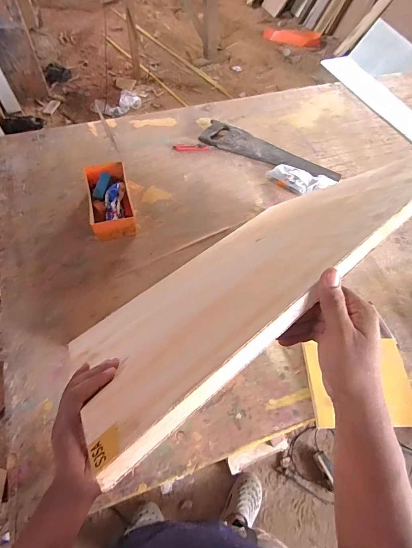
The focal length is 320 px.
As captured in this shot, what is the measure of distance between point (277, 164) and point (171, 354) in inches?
38.73

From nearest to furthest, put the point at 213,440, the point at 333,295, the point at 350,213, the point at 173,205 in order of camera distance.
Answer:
the point at 333,295 < the point at 350,213 < the point at 213,440 < the point at 173,205

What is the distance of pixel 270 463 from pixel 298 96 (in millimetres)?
1656

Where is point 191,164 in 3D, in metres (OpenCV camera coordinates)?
(-0.051, -0.397, 1.148)

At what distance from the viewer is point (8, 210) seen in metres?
0.985

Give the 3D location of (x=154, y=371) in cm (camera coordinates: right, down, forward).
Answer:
(-5.5, 10.4, 34.1)

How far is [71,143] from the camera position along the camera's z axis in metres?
1.173

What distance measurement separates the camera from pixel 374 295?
899mm

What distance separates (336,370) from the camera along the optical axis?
30.8cm

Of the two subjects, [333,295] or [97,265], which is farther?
[97,265]

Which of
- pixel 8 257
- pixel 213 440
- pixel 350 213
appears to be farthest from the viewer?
pixel 8 257

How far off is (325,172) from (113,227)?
0.775m

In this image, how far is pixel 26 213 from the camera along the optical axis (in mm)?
987

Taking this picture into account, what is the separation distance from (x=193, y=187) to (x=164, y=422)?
926 mm

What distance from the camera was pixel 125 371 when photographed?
0.385 m

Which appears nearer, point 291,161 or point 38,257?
point 38,257

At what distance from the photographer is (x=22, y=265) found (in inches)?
34.54

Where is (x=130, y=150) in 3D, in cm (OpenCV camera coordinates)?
(-27.5, -45.2, 116.7)

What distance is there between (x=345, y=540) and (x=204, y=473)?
1.190 meters

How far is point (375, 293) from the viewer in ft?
2.960

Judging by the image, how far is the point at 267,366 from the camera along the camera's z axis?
2.538ft

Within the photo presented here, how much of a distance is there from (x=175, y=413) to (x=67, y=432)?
0.566 ft

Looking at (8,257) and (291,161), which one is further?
(291,161)
